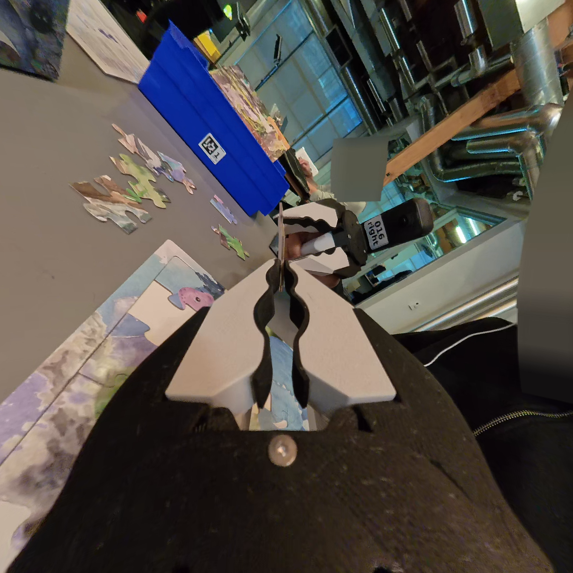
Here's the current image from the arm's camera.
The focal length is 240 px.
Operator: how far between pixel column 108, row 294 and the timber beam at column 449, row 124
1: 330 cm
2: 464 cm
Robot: 1: 330 cm
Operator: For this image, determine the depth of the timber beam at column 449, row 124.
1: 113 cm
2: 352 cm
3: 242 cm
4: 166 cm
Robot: 3: 242 cm
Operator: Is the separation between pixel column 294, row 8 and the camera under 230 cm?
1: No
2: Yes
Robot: 1: No
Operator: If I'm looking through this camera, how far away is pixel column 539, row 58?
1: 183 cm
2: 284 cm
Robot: 1: 183 cm
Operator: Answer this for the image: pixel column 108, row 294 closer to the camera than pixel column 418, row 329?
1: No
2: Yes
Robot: 2: Yes
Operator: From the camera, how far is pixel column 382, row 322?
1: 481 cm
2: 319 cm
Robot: 2: 319 cm
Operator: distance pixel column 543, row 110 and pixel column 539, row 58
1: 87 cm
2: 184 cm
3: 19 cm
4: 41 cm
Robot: 4: 41 cm
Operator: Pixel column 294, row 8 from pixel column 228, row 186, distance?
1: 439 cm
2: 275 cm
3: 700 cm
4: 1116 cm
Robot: 3: 700 cm
